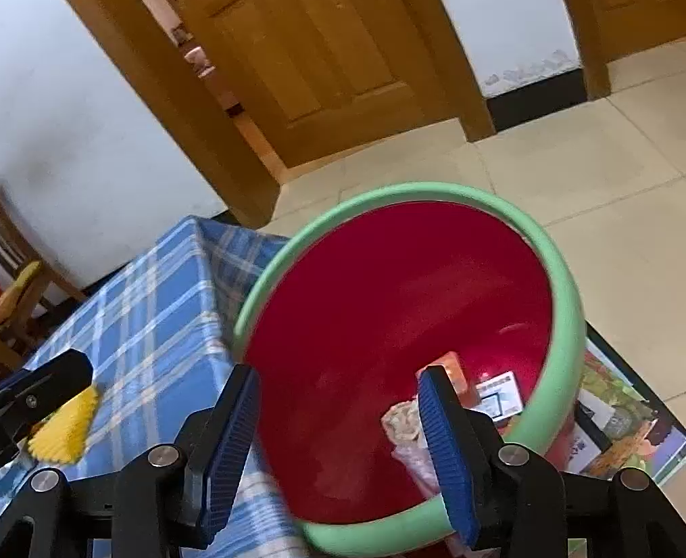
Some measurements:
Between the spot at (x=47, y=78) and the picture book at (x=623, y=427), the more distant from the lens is the spot at (x=47, y=78).
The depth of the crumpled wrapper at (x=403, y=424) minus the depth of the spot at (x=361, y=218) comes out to ten centimetres.
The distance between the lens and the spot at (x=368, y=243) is thirty-three centimetres.
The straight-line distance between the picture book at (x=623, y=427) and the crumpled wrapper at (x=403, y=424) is twenty-three centimetres.
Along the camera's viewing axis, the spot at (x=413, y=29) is one hundred nineteen centimetres out.
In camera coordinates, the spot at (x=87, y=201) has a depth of one hundred fifty-two centimetres.
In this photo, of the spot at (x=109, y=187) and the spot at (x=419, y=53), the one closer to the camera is the spot at (x=419, y=53).
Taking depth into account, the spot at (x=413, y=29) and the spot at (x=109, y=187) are one hundred twenty-nine centimetres apart.
